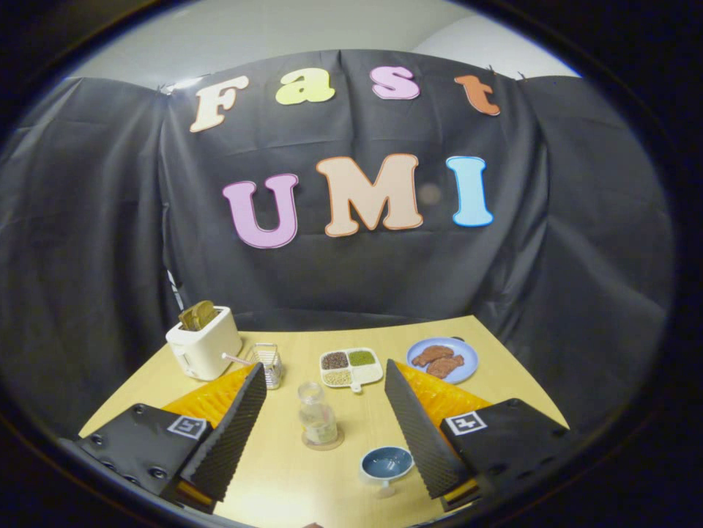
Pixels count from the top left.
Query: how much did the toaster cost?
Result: i can't tell the toaster's price from a photo.
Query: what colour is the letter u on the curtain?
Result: pinkish purple
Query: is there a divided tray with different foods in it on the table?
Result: yes, there is
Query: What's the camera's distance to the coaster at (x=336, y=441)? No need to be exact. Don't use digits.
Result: thirty-three centimetres
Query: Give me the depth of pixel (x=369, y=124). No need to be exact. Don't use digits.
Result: seventy-three centimetres
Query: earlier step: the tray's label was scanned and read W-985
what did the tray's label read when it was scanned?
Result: W-985
